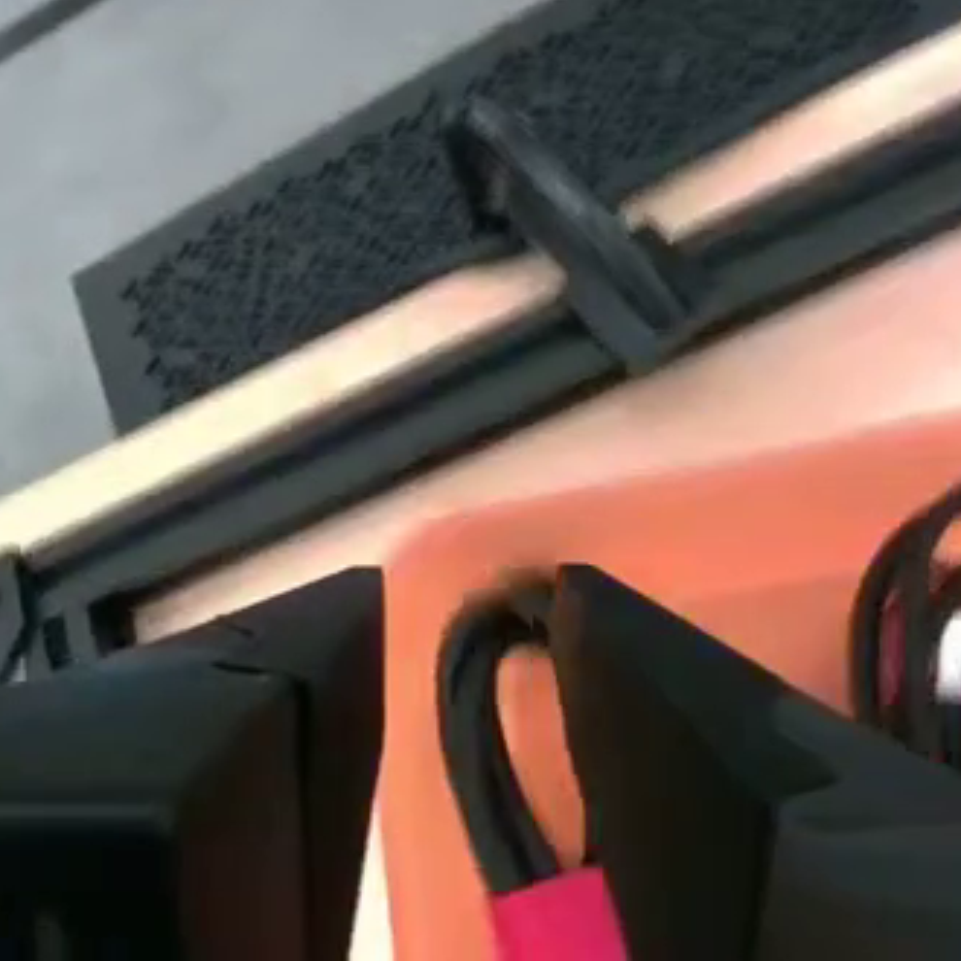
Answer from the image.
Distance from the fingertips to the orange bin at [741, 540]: 11cm.
